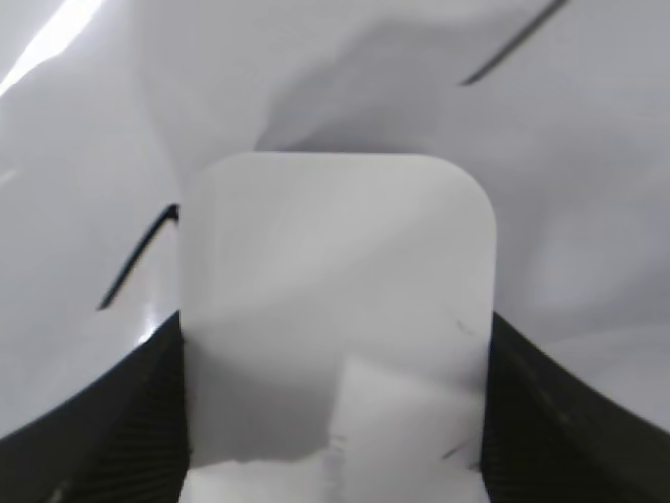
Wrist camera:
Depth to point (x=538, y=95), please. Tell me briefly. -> The camera sees point (x=538, y=95) at a depth of 0.119 meters.
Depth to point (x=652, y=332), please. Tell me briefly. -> The camera sees point (x=652, y=332) at a depth of 0.132 meters.
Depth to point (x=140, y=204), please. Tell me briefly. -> The camera sees point (x=140, y=204) at a depth of 0.137 meters.
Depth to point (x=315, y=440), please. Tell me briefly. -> The camera sees point (x=315, y=440) at a depth of 0.100 meters.
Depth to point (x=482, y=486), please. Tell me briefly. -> The camera sees point (x=482, y=486) at a depth of 0.101 meters.
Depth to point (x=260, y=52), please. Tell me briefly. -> The camera sees point (x=260, y=52) at a depth of 0.123 meters.
